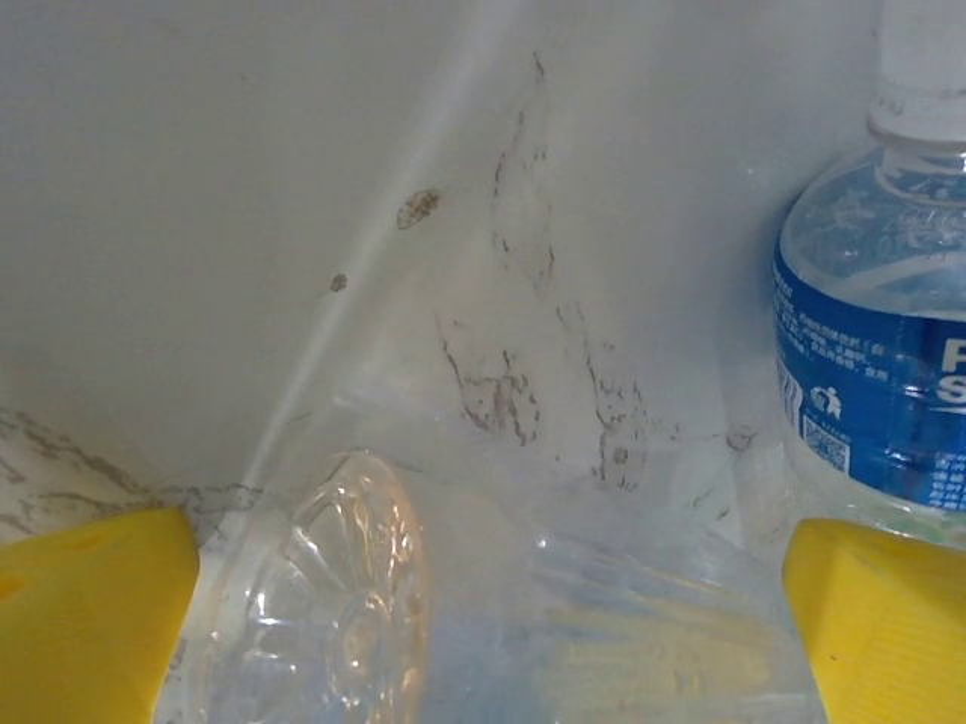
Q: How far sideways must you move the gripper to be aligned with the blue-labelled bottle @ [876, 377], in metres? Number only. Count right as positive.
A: 0.066
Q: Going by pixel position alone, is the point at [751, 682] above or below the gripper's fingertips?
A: below
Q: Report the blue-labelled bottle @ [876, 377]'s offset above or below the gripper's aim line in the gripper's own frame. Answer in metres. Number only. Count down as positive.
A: -0.021
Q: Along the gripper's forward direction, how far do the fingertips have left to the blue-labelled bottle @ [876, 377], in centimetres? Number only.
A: 1.9
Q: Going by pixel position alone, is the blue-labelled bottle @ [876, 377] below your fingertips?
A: no
